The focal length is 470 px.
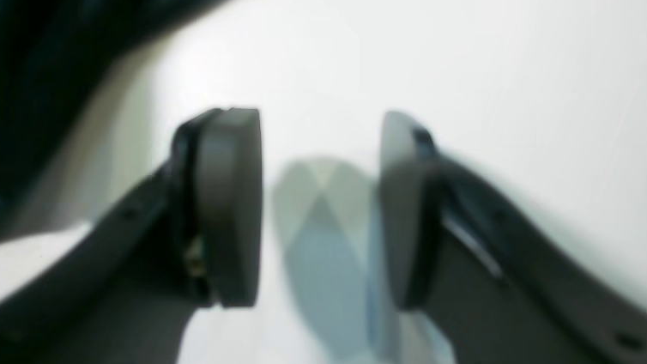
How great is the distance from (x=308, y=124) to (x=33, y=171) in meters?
0.080

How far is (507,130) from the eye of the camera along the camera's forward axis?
119mm

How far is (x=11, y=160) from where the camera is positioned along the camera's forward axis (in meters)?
0.132

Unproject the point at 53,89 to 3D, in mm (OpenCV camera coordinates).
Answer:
(-80, -27, 137)

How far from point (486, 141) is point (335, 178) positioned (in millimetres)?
40

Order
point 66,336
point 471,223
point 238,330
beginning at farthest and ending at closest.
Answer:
point 238,330 > point 471,223 > point 66,336

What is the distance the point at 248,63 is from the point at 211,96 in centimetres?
1.4

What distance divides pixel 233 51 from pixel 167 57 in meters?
0.020

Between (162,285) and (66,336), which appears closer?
(66,336)

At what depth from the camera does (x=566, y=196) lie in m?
0.115

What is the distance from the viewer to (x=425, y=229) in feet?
0.284

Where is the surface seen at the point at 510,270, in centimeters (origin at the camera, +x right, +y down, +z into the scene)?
(2.6, 1.3, 6.7)

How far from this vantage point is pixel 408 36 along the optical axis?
0.127 meters

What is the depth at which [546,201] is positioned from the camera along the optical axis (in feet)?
0.378

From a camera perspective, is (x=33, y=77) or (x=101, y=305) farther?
(x=33, y=77)

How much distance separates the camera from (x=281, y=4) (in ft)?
0.439

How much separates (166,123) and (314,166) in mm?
45

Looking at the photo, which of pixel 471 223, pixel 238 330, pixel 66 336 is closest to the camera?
pixel 66 336

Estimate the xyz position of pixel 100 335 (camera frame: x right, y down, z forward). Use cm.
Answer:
(-3.0, 2.1, 6.3)

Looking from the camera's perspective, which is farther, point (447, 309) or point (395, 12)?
point (395, 12)

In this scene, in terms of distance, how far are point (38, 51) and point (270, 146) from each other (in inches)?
3.12

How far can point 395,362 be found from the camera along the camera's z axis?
114mm

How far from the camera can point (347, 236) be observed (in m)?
0.121
